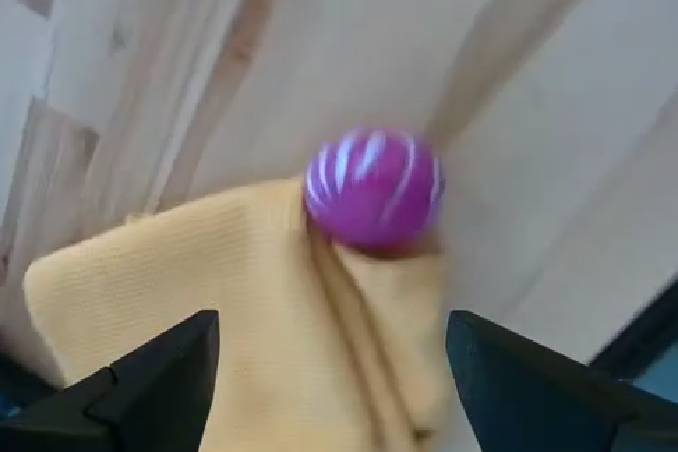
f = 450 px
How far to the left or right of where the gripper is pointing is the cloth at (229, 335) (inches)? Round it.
The off-center distance of the cloth at (229, 335) from the gripper centerline is 2 in to the left.
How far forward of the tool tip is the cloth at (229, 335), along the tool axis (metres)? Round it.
The axial distance from the jaws to the cloth at (229, 335) is 0.11 m.
